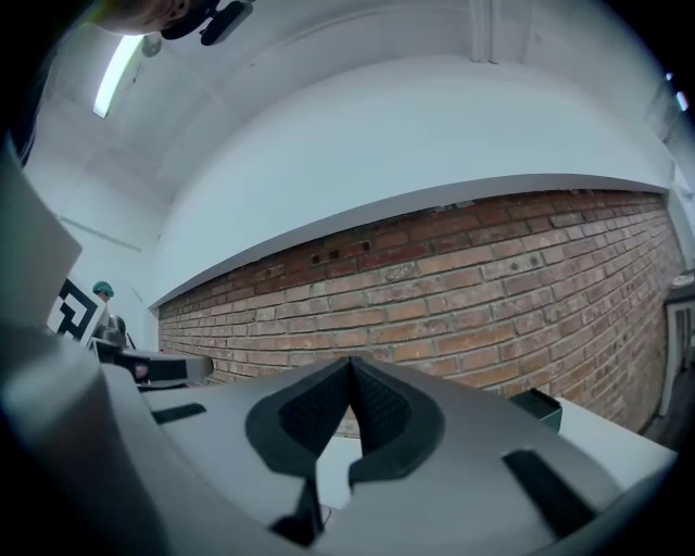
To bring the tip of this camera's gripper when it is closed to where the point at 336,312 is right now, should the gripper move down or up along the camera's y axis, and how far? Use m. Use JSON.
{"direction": "down", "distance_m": 0.061}

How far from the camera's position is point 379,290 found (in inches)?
19.81

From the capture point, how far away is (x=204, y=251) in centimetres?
69.0

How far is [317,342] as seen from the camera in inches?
20.89

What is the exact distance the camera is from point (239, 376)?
618mm

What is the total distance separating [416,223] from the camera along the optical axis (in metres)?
0.51

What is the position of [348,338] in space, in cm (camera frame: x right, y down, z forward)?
(-0.3, 19.1, 50.0)

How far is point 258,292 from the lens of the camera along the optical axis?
0.68m

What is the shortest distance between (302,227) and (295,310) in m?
0.30

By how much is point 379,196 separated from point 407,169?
0.12 meters

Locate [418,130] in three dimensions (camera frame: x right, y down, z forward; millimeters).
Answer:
(242, -512, 431)

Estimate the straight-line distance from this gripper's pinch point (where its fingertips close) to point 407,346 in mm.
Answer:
400

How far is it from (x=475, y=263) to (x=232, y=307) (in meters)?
1.03

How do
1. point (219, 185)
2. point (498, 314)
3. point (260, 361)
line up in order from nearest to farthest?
point (498, 314)
point (260, 361)
point (219, 185)

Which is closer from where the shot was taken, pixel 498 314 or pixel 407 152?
pixel 498 314

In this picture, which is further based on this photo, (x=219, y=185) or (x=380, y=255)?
(x=219, y=185)

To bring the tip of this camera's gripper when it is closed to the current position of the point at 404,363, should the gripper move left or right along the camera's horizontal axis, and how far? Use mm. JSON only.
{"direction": "right", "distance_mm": 166}

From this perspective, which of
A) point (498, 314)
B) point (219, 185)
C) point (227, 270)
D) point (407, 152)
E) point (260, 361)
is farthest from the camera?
point (219, 185)

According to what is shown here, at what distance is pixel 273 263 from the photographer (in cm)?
68.8

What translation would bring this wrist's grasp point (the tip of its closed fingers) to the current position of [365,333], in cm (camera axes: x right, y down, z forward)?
(5.7, 11.8, 38.0)

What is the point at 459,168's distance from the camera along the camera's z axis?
1.167 ft

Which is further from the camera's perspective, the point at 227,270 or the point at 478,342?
the point at 227,270

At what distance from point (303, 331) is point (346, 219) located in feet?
1.34

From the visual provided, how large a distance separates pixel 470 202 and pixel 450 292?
0.33 meters

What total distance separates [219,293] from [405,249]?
97.9 centimetres

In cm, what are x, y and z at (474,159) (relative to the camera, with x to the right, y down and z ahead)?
(36.5, -34.7, 34.6)

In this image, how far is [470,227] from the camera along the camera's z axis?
446mm
